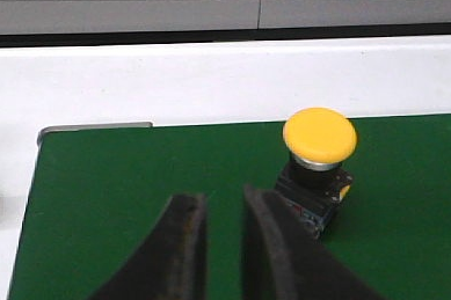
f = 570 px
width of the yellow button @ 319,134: 1.6 inches
